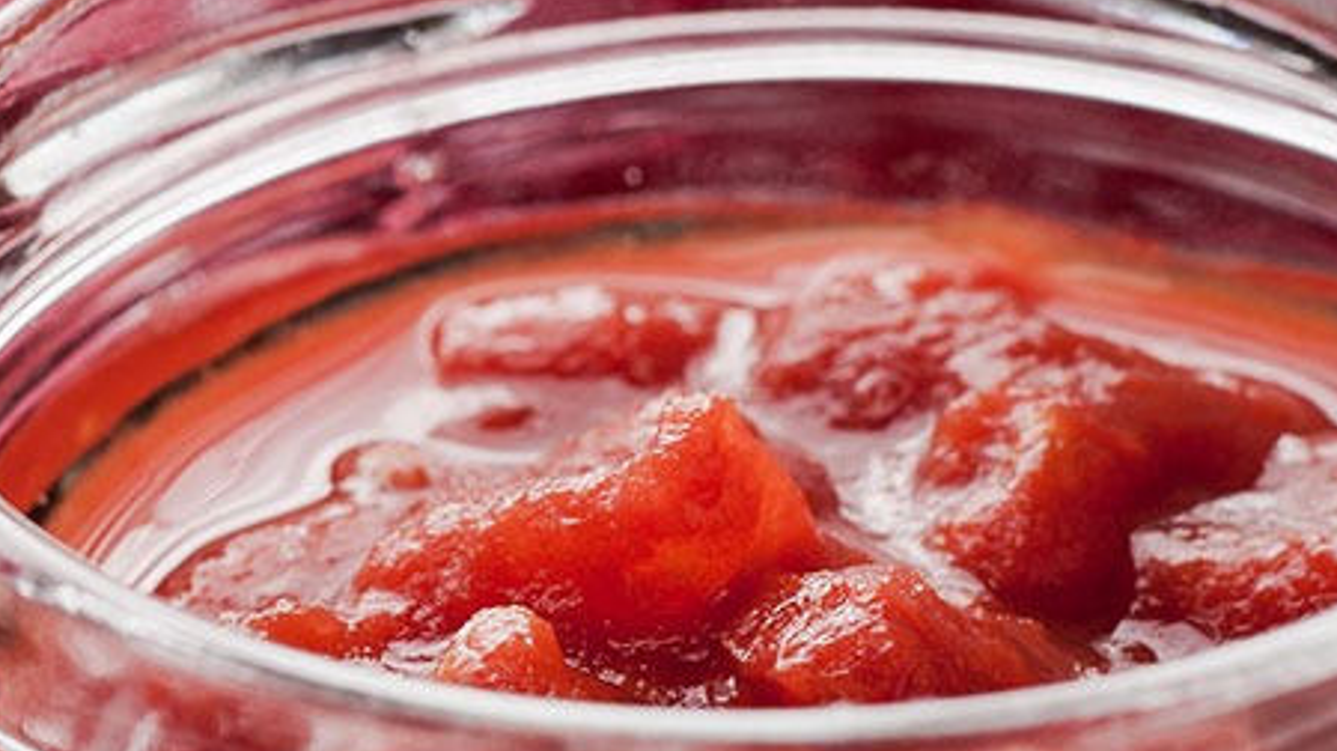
camera range to the chopped tomato chunk at (611, 528) = 213 millimetres
